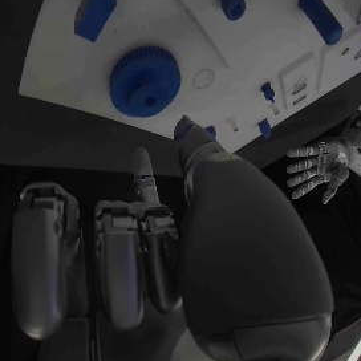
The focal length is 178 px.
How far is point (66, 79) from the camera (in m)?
0.108
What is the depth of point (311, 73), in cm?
19.9
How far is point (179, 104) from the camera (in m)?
0.190
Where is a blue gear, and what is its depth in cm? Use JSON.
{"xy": [145, 82], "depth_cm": 12.2}
